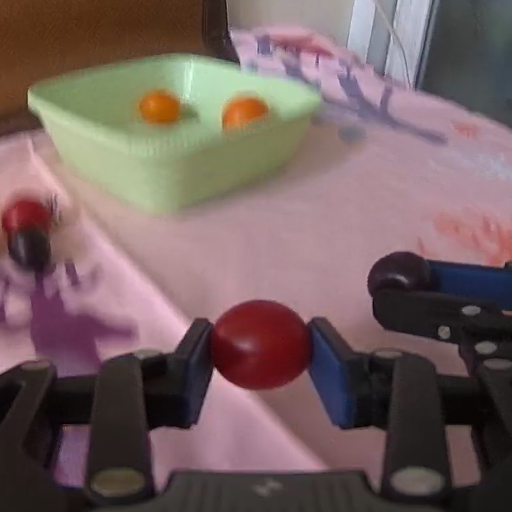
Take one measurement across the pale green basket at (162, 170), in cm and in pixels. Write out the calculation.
Real size ≈ 18.0 cm
Edge pixels: (59, 153), (318, 105)
Size in pixels = sqrt((318 - 59)^2 + (153 - 105)^2) = 263 px
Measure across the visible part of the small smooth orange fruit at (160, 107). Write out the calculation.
Real size ≈ 3.5 cm
Edge pixels: (138, 107), (180, 107)
Size in pixels = 180 - 138 = 42 px
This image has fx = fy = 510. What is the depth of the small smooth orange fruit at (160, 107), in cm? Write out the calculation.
Depth = focal length * real size / size in pixels = 510 * 3.5 / 42 = 42.5 cm
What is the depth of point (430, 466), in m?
0.06
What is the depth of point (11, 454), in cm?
6.0
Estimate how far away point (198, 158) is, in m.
0.27
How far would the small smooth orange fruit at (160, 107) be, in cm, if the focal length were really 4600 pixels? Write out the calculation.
Depth = focal length * real size / size in pixels = 4600 * 3.5 / 42 = 383.3 cm
